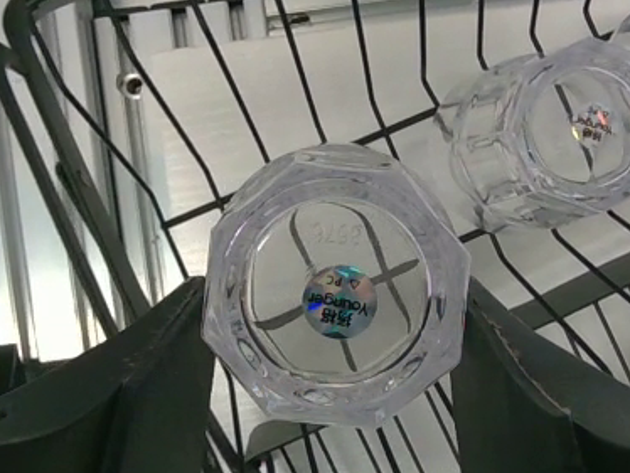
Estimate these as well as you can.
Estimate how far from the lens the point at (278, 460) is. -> 11.9 inches
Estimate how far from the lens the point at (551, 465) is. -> 2.9 inches
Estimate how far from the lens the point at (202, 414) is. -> 5.1 inches
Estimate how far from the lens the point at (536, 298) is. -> 11.5 inches
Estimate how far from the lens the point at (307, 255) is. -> 5.3 inches
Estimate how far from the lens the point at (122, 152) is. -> 13.1 inches
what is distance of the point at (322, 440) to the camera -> 12.1 inches
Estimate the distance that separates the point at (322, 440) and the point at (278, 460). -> 0.9 inches
